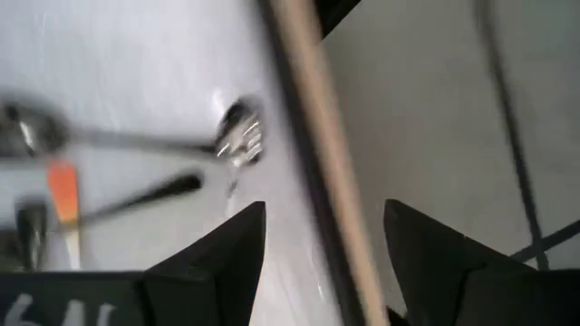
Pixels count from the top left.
| L/R of the silver spoon at (237, 140) w.r.t. gripper | left |
| forward reach from the gripper tips to the silver spoon at (237, 140) (metres) | 0.137 |
